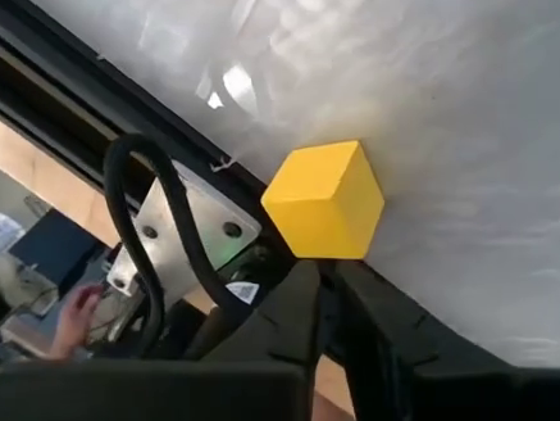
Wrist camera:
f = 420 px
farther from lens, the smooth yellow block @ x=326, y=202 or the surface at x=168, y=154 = the surface at x=168, y=154
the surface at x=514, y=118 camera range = 12.1 cm
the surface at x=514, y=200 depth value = 14.1 cm
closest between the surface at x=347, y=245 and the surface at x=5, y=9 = the surface at x=347, y=245
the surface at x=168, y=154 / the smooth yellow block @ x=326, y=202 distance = 7.8 cm
